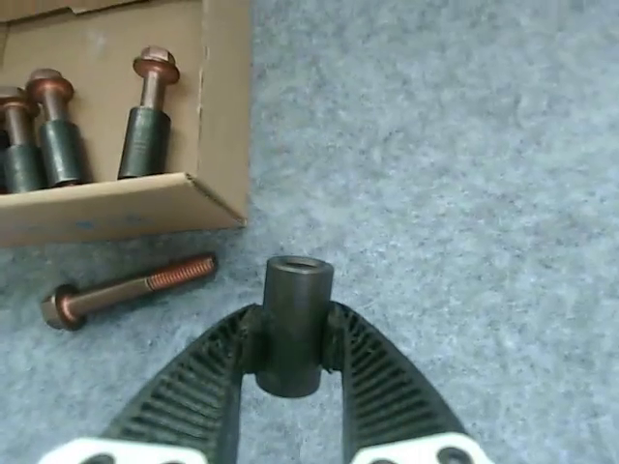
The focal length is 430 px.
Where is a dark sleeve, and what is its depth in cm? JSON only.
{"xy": [297, 291], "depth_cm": 11.1}
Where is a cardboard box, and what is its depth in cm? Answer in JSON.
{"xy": [224, 116], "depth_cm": 17.3}
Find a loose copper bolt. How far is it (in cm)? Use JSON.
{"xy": [127, 291], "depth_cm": 18.4}
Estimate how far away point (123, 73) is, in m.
0.225
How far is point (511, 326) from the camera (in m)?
0.159
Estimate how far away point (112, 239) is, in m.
0.201
